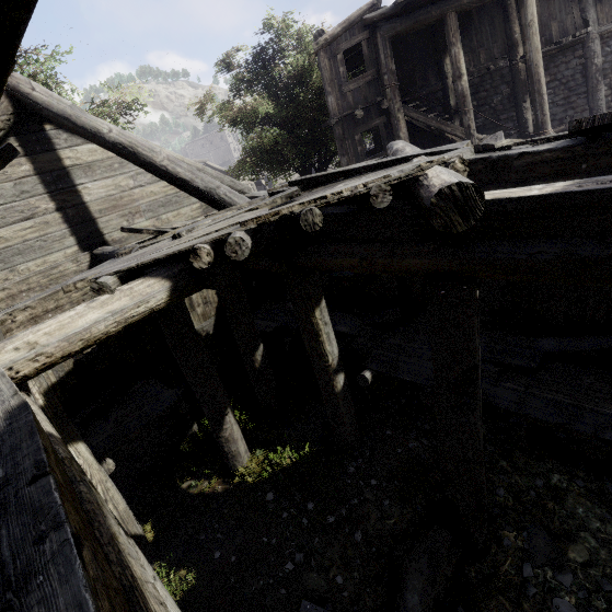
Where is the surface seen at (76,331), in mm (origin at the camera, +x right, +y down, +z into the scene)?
(-2122, 225, 3131)

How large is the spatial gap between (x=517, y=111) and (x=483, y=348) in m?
13.1

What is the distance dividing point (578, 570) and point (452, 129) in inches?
505

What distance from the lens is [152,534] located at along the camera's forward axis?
702 cm

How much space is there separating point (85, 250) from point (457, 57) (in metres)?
13.2

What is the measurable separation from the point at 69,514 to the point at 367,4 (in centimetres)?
1569

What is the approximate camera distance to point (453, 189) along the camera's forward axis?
9.41 feet

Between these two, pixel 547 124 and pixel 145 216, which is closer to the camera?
pixel 145 216

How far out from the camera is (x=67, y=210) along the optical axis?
6740 millimetres

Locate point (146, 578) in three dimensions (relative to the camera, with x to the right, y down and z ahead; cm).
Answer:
(-66, 112, 146)

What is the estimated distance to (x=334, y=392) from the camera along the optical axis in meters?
6.73

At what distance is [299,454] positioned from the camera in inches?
306

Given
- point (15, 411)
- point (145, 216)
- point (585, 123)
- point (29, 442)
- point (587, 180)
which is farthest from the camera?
point (145, 216)

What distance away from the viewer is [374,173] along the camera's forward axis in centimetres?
436

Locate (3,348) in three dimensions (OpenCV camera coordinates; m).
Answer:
(-2.54, 0.35, 2.83)

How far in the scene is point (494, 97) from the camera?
1415 centimetres

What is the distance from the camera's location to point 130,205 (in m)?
7.56

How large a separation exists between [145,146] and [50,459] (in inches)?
230

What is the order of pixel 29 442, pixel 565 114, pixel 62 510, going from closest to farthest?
pixel 62 510
pixel 29 442
pixel 565 114

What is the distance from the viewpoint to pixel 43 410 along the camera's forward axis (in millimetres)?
4574

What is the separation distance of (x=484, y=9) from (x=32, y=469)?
1831 centimetres

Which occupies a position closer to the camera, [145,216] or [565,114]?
[145,216]

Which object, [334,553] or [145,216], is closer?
[334,553]
